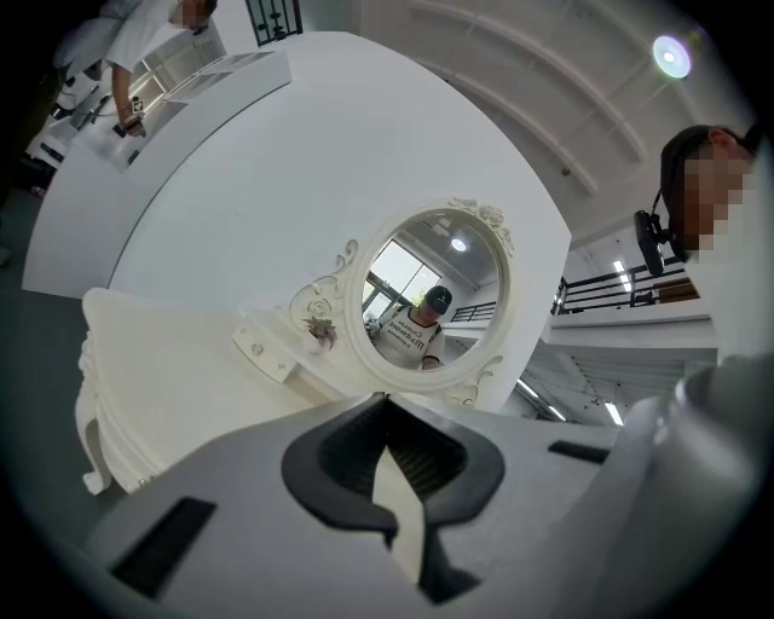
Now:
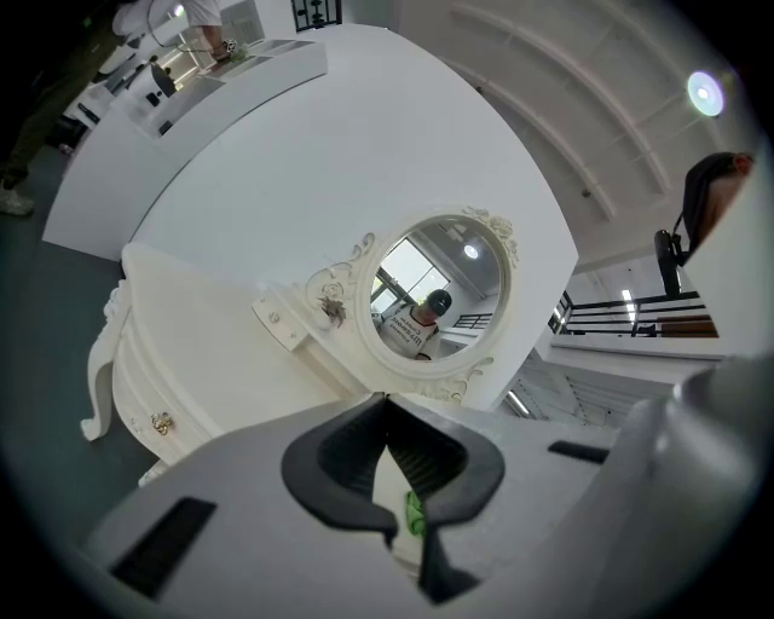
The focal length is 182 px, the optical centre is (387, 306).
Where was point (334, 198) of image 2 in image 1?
[309, 208]
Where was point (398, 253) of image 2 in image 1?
[386, 255]
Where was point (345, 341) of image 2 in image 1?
[339, 363]
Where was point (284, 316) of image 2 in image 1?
[268, 345]
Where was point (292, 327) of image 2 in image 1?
[278, 356]
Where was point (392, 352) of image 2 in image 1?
[392, 365]
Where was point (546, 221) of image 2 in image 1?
[535, 205]
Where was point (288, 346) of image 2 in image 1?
[277, 378]
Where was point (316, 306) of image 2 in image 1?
[303, 328]
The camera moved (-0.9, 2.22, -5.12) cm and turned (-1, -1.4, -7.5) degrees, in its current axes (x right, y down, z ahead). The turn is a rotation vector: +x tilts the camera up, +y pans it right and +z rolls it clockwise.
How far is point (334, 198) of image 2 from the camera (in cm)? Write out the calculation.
Same point in image 1: (309, 208)
Lens distortion: too large to triangulate
Depth by eye ~ 57.0 cm
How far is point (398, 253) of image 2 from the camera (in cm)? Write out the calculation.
Same point in image 1: (386, 255)
Lens distortion: small
Corrected for the turn = (386, 255) rotated by (1, 1.4, 7.5) degrees = (397, 252)
Shift in x = 397 - 398 = -1 px, too small to triangulate
Depth by eye ~ 62.3 cm
